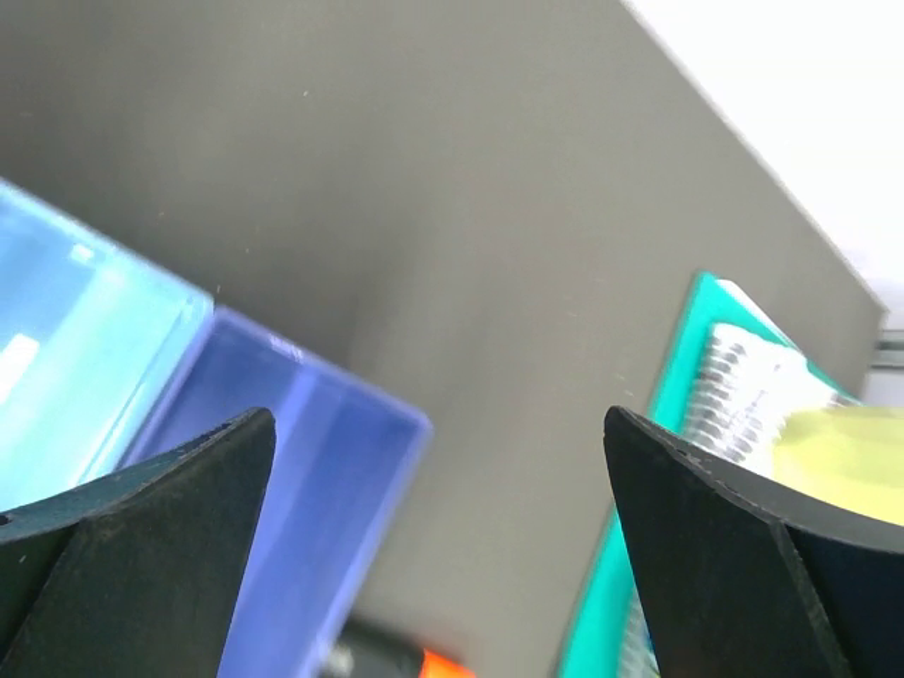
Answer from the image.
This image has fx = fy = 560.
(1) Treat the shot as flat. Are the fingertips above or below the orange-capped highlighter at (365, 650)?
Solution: The fingertips appear above the orange-capped highlighter at (365, 650) in the shot.
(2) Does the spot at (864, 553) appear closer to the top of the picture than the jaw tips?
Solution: No.
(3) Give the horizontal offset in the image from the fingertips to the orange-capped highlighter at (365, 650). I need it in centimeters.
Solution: I'd say 3.3 centimeters left.
